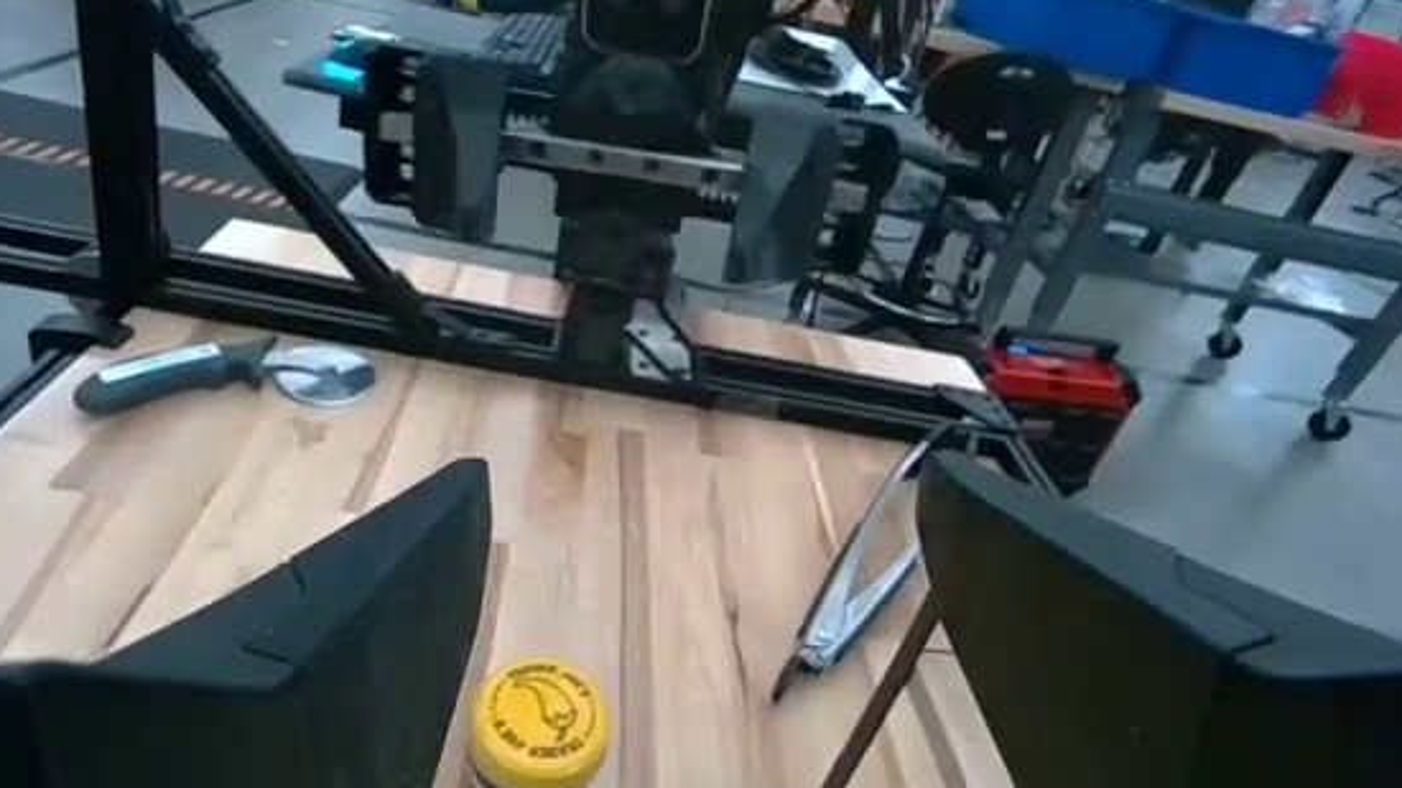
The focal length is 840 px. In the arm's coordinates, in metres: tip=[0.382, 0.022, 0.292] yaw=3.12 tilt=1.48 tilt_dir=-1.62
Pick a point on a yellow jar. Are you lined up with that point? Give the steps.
Yellow jar: pixel (541, 717)
Where the gripper would land if lowered straight down: below the image
Offset right in the image ≈ -0.003 m
Offset up in the image ≈ 0.114 m
Image right, in the arm's axes = (cos(yaw), sin(yaw)) = (cos(3.12), sin(3.12)) = (-1.000, 0.022)
Image up, in the arm's axes = (-sin(yaw), cos(yaw)) = (-0.022, -1.000)
Move = offset right × image right + offset up × image up = -0.003 × (-1.000, 0.022) + 0.114 × (-0.022, -1.000) = (0.000, -0.114) m
New position = tip + move = (0.382, 0.022) + (0.000, -0.114) = (0.382, -0.092) m
Length of the move = √(0.000² + (-0.114)²) = 0.114 m
Lined up (within 0.02 m)? 0.114 ≥ 0.02, so no
